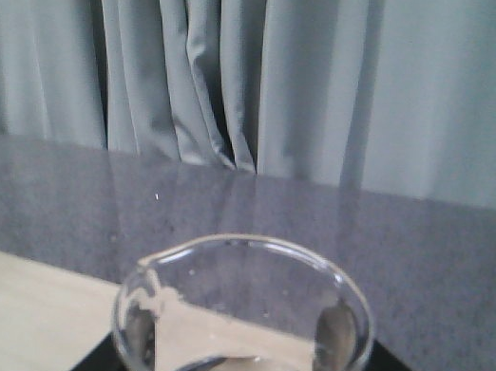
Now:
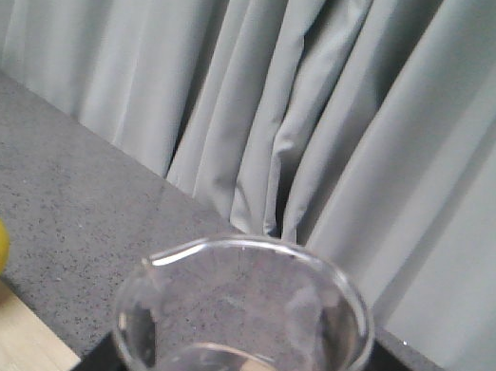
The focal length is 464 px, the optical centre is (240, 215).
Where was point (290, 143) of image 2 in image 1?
[202, 47]
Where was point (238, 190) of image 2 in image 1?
[177, 126]
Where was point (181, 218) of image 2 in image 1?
[131, 168]
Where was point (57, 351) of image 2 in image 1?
[27, 267]
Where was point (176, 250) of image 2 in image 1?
moved
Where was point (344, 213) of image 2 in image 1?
[278, 94]
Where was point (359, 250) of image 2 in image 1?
[308, 127]
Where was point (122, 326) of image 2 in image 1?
on the gripper
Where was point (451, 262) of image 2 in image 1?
[393, 97]
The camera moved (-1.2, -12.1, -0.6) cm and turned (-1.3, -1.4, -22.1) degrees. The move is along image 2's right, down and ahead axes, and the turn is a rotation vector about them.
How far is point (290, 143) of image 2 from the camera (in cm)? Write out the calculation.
In image 1: (202, 47)
Lens distortion: small
Without the rotation = (202, 47) rotated by (1.3, 1.4, 22.1) degrees = (281, 35)
Parallax in y = 35 − 143 = -108 px
Pixels from centre = 35 − 215 = -180 px
Depth = (focal length × move down − pixels from centre × move ahead) ÷ parallax = (464 × (-12.1) − (-180) × (-0.6)) ÷ (-108) = (-5614.4 − 108) ÷ (-108) = -5722.4 ÷ (-108) = 53.0 cm
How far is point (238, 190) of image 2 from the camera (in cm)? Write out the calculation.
In image 1: (177, 126)
Lens distortion: small
Without the rotation = (177, 126) rotated by (1.3, 1.4, 22.1) degrees = (228, 100)
Parallax in y = 100 − 190 = -90 px
Pixels from centre = 100 − 215 = -115 px
Depth = (focal length × move down − pixels from centre × move ahead) ÷ parallax = (464 × (-12.1) − (-115) × (-0.6)) ÷ (-90) = (-5614.4 − 69) ÷ (-90) = -5683.4 ÷ (-90) = 63.1 cm
